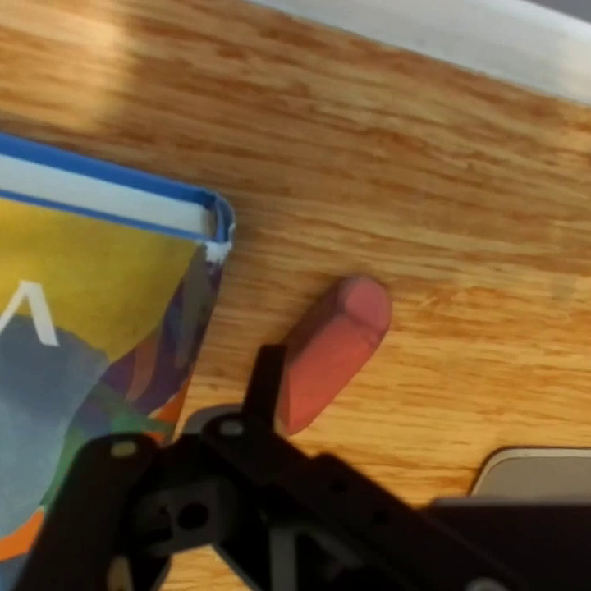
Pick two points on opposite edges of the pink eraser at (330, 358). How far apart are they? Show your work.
Real span ≈ 2.3 cm
Opposite edges: (294, 326), (352, 378)
Span in the image = √((352 − 294)² + (378 − 326)²) = 78 px
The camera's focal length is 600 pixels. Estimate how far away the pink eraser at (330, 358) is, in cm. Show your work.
Distance from the camera = focal length × real span / span in the image = 600 × 2.3 / 78 = 17.7 cm
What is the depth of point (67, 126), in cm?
13.7
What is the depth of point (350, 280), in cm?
17.2
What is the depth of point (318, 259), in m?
0.169
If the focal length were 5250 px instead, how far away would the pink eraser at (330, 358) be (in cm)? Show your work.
Distance from the camera = focal length × real span / span in the image = 5250 × 2.3 / 78 = 154.8 cm
